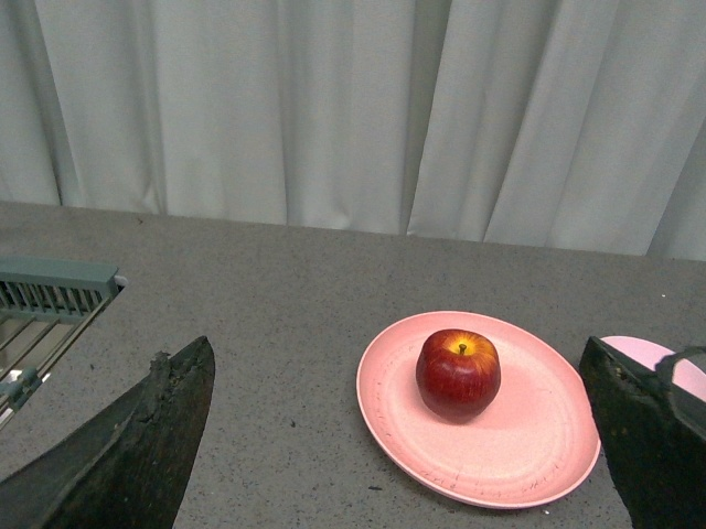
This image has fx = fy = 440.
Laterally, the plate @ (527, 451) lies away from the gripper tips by 6 in to the right.
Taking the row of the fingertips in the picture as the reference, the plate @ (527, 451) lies below it.
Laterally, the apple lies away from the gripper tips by 3 in to the right.
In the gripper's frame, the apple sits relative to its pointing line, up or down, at 8 in down.
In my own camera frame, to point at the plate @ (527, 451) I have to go down.
